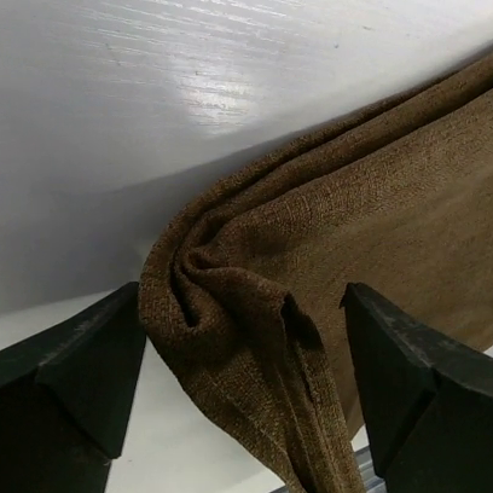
forward distance from the fingertips along the gripper's pointing direction to the cloth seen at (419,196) (centimeters) ... 4.6
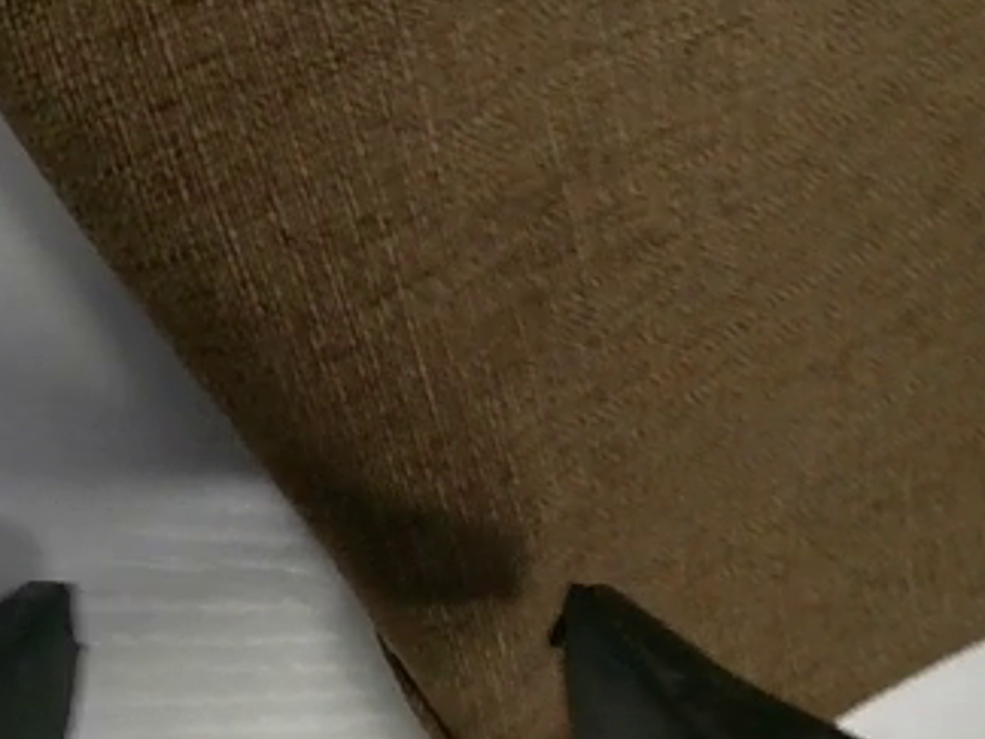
forward distance from the fingertips along the gripper's pointing direction to the cloth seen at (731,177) (centimeters) ... 4.2
